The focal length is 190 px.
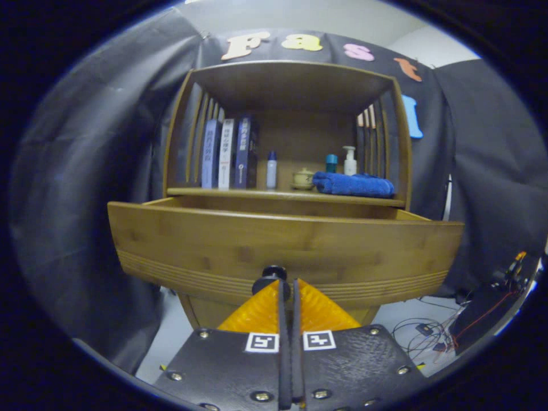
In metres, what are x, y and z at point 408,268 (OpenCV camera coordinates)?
(0.147, 0.078, 0.156)

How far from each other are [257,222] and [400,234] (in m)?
0.139

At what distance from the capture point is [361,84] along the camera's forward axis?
390 mm

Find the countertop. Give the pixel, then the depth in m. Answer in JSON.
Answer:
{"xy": [260, 193], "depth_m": 0.355}

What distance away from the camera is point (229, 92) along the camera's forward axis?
0.513m

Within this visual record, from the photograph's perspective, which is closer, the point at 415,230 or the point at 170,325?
the point at 415,230

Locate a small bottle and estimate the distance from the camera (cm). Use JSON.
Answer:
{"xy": [272, 169], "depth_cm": 60.7}

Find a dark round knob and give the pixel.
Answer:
(270, 272)

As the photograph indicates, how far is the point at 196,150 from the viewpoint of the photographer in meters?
0.499

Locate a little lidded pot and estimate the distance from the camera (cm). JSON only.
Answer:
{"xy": [302, 179], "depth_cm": 59.2}

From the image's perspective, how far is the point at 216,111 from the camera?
23.05 inches

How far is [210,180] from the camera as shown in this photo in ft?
1.766

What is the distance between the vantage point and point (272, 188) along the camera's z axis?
0.617 meters

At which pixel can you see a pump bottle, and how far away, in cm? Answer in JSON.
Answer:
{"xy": [350, 161], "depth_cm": 59.0}

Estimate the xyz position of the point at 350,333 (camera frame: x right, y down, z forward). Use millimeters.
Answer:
(32, 64, 58)

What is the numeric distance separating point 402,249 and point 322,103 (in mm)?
643

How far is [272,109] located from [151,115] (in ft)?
1.778

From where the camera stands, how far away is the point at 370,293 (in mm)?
162

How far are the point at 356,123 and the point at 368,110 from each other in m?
0.120

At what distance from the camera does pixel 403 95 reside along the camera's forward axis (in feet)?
2.193

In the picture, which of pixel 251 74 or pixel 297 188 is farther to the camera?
pixel 297 188

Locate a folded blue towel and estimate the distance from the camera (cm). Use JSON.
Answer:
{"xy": [353, 184], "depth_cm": 38.3}
